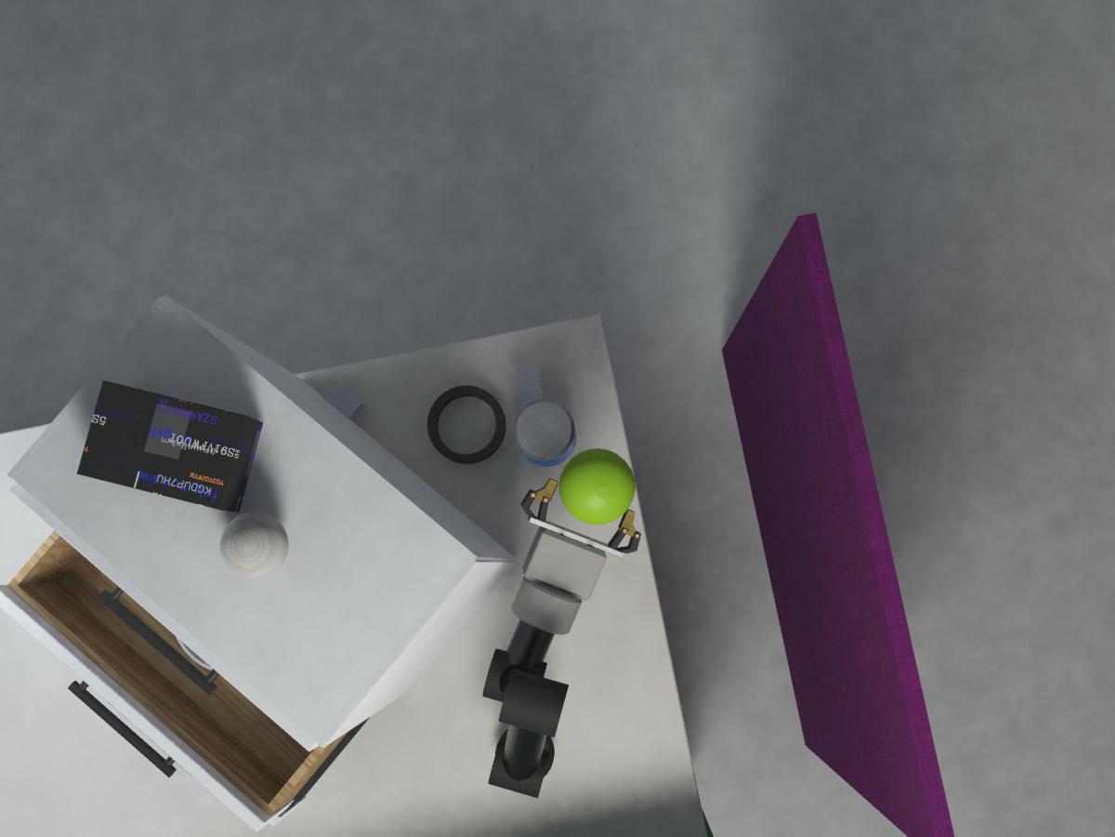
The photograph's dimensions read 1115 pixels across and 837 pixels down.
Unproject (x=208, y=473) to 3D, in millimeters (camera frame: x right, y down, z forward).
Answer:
(-289, 46, 1150)

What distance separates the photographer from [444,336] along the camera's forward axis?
2454mm

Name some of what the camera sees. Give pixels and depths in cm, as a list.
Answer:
- ball [254, 545]: 114.5 cm
- can [544, 432]: 165.9 cm

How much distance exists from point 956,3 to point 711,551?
3.521ft

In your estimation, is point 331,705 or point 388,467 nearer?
point 331,705

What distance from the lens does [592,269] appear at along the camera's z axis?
245.9 centimetres

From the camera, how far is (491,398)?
175.2cm

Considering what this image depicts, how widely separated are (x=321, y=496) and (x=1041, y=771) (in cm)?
162.0

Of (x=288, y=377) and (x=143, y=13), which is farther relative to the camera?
(x=143, y=13)

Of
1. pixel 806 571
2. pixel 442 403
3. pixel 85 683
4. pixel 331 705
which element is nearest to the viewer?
pixel 331 705

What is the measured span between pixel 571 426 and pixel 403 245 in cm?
92.0

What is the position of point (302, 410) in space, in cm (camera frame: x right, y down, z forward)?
(-22.2, -0.7, 121.2)

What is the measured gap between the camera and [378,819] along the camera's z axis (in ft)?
5.662

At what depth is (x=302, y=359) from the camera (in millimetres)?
2458

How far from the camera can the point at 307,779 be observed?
4.709 ft

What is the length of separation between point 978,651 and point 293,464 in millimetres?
1541

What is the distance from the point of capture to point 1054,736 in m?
2.351

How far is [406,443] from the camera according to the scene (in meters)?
1.773
